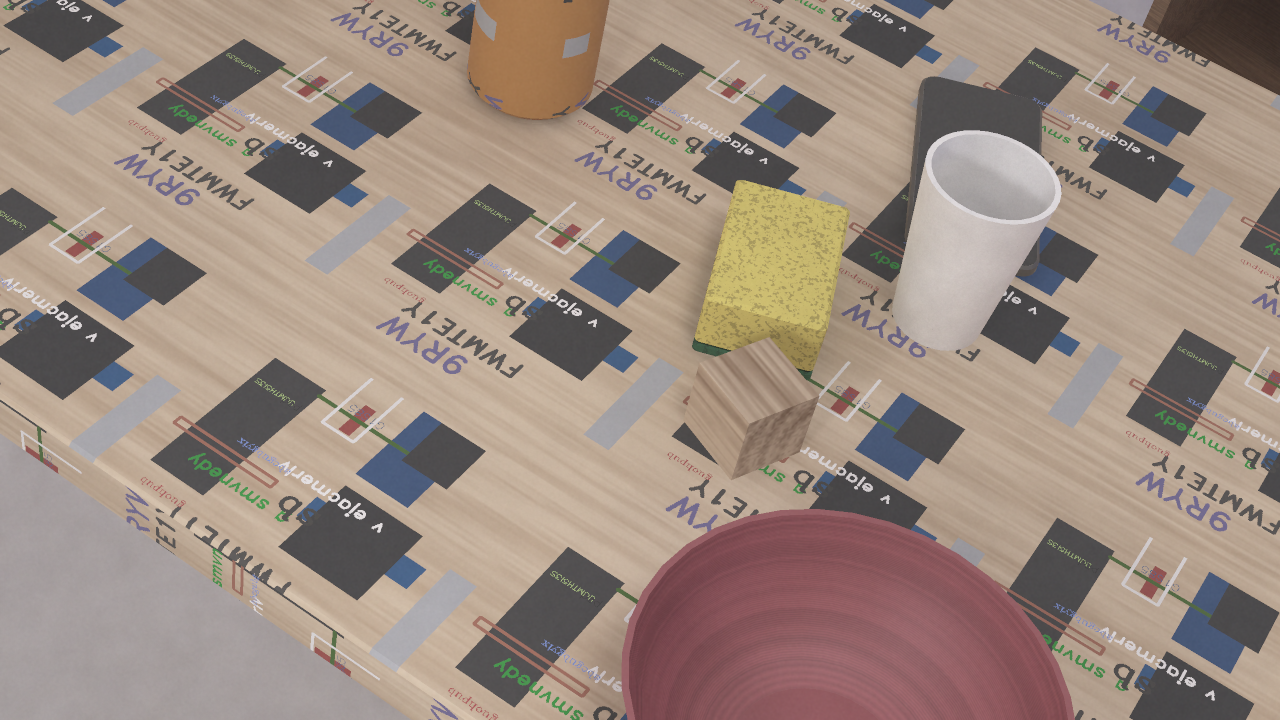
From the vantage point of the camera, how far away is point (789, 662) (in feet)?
2.71

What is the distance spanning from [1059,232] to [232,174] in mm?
458

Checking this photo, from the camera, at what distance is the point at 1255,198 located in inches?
44.12

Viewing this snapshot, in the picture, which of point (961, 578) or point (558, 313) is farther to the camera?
point (558, 313)

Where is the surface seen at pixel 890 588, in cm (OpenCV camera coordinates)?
(11.0, 10.0, 82.8)

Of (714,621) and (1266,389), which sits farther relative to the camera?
(1266,389)

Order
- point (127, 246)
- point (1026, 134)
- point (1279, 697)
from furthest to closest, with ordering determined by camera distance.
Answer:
point (1026, 134)
point (127, 246)
point (1279, 697)

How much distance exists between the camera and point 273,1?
109.1 centimetres

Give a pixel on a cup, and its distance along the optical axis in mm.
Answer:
(966,243), 923 mm

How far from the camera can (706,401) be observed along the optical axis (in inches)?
35.35

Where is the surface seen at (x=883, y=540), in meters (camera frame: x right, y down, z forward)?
(0.106, 0.078, 0.822)

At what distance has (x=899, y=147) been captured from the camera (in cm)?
109.7

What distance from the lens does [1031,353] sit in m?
1.00

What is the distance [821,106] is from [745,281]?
0.21 meters

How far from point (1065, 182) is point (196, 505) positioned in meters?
0.54

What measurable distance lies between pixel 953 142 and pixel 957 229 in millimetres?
55

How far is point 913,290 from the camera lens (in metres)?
0.97

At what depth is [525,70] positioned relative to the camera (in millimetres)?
1025
